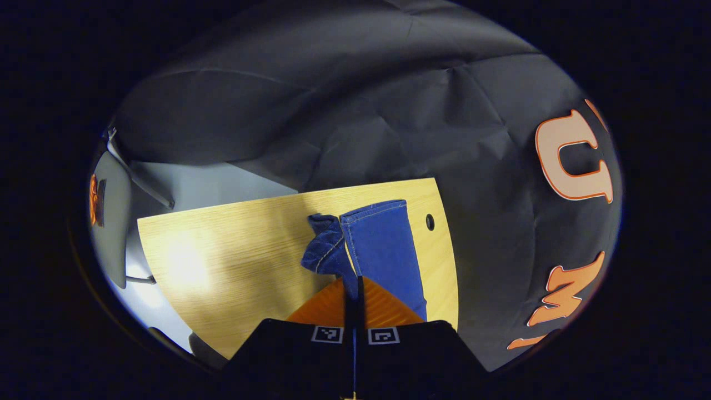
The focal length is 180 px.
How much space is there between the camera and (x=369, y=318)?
80 millimetres

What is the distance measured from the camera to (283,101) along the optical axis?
453 mm

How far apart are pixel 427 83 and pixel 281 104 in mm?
509

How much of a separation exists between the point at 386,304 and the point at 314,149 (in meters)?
0.849

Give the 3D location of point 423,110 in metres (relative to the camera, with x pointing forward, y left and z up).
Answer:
(0.536, -0.251, 0.393)

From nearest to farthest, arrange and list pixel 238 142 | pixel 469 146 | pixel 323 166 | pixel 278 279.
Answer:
pixel 278 279 < pixel 469 146 < pixel 238 142 < pixel 323 166

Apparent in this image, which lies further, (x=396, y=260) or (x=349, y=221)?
(x=396, y=260)

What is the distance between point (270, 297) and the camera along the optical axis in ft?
0.685

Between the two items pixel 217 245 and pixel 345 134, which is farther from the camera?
pixel 345 134

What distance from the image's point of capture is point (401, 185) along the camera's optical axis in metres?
0.489

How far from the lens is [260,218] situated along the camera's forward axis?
0.234m

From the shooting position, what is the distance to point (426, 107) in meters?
0.524

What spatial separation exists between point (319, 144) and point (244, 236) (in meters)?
0.687

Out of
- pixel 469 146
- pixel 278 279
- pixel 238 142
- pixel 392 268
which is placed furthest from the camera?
pixel 238 142

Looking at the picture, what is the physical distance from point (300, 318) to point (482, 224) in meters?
0.679

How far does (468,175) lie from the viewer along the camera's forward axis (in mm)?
549

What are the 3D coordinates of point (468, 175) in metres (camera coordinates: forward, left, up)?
(0.548, -0.413, 0.121)

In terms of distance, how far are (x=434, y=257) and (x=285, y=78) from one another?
0.778m

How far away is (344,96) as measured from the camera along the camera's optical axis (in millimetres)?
518

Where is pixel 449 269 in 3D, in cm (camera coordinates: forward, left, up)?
(62.0, -39.3, -30.9)

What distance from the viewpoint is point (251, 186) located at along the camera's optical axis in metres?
0.969

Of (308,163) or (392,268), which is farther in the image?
(308,163)

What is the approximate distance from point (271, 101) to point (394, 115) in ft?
1.462
